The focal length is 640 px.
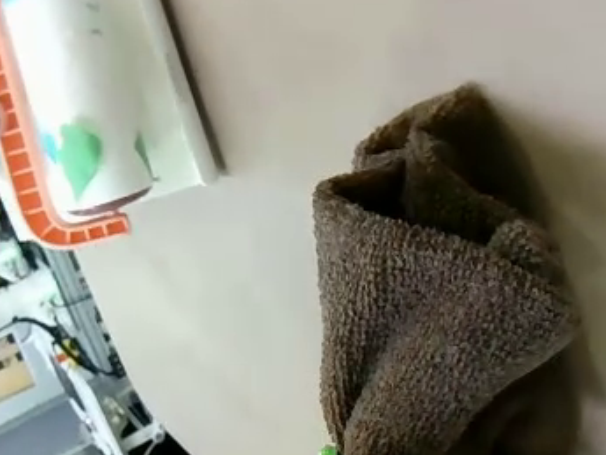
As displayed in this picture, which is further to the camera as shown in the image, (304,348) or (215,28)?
(304,348)

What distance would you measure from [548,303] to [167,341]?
45.4 cm

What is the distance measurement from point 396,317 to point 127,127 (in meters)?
0.17

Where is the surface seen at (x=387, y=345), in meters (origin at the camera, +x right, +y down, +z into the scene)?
(0.017, 0.023, 0.125)

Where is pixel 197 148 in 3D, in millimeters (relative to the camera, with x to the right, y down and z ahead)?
(-48, -37, 290)

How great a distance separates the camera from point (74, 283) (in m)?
1.96

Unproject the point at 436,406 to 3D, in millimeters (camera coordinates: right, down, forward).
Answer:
(26, 33, 117)

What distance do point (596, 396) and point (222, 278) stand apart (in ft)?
0.78

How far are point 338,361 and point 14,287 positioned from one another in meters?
2.04

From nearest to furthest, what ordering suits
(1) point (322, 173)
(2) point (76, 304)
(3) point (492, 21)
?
(3) point (492, 21)
(1) point (322, 173)
(2) point (76, 304)

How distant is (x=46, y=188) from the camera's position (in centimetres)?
26.0

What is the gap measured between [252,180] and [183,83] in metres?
0.05

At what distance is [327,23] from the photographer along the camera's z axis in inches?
7.91

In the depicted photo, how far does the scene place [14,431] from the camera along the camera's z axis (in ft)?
17.92

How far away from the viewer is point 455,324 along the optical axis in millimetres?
118

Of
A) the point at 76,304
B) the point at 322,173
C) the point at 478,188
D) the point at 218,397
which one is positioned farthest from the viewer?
the point at 76,304

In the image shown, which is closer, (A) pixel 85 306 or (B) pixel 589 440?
(B) pixel 589 440

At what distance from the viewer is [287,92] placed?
235 mm

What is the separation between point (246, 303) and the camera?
0.35 m

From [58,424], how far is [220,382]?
228.89 inches

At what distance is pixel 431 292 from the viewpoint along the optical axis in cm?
12.1

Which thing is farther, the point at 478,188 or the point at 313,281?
the point at 313,281

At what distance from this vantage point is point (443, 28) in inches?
6.44
